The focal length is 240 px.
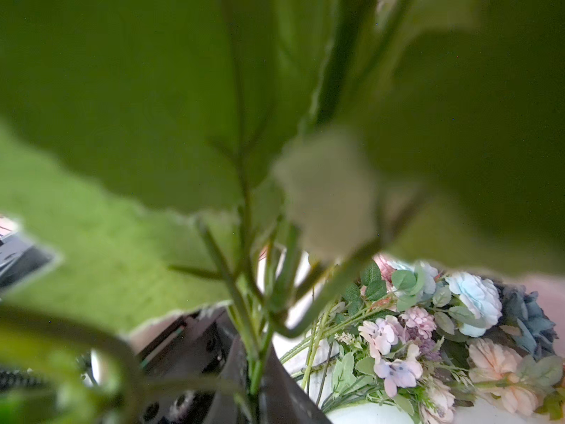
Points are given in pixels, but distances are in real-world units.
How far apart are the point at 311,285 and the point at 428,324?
0.355 m

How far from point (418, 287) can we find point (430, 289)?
0.016 m

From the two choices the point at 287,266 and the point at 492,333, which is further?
the point at 492,333

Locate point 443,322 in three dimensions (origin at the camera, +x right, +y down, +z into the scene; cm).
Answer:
(21.4, 14.0, 35.1)

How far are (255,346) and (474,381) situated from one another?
40.8cm

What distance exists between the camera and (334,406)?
0.370m

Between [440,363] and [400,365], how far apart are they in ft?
0.230

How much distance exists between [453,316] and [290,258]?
1.177 ft

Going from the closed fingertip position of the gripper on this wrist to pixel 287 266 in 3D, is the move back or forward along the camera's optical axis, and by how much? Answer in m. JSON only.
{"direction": "back", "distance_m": 0.018}

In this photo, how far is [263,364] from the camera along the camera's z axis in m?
0.072

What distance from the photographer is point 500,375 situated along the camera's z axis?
0.338m

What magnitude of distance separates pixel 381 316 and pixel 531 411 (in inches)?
6.65

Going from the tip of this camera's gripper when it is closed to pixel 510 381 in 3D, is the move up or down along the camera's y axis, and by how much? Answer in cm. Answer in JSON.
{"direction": "down", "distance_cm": 14.5}

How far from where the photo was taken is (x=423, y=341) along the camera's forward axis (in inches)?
13.60

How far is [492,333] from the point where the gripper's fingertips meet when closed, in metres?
0.418

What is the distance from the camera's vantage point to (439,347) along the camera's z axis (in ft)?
1.111

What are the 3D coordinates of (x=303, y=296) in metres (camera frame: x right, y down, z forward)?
(0.006, 0.026, 0.078)

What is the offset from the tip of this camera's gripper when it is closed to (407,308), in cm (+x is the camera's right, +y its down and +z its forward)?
(18.7, 7.7, 26.7)

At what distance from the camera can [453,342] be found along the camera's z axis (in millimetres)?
365

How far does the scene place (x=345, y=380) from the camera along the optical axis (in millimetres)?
372

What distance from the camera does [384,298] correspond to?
0.410m

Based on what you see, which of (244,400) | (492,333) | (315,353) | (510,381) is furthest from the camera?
(315,353)

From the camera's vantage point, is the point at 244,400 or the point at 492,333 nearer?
the point at 244,400

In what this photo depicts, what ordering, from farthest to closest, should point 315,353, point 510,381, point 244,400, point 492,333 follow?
point 315,353 → point 492,333 → point 510,381 → point 244,400

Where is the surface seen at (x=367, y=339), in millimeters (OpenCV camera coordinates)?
(117, 169, 353)

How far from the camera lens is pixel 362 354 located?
14.29 inches

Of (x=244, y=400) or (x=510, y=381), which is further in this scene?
(x=510, y=381)
